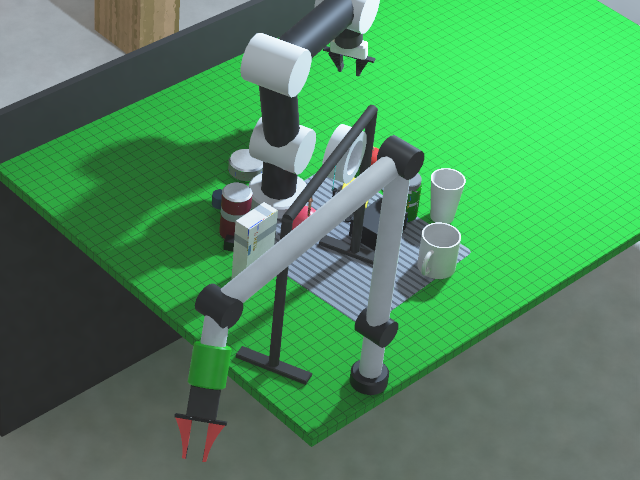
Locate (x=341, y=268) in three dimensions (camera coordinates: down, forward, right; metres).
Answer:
(0.062, 4.010, 0.047)

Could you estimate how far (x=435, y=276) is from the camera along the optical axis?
400.5 cm

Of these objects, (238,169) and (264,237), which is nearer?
(264,237)

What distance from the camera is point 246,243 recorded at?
151.69 inches

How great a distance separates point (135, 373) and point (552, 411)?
3.713 ft

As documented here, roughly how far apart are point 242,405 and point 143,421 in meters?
0.269

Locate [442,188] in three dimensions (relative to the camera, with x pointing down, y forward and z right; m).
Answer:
(-0.114, 4.076, 0.271)

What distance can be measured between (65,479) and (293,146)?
119.6 centimetres

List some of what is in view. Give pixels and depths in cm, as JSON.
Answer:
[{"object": "cup", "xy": [445, 194], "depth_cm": 408.4}]

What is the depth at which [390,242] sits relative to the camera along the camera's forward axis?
136.87 inches

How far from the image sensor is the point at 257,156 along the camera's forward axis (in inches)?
159.51

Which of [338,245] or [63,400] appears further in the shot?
[63,400]

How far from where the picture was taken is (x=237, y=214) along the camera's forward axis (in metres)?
3.989

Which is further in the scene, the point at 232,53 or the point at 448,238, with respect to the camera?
the point at 232,53

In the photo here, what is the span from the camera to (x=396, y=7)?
4808 mm

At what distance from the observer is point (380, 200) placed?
4.120 m

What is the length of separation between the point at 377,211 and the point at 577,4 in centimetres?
112.7

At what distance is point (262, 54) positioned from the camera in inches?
149.86
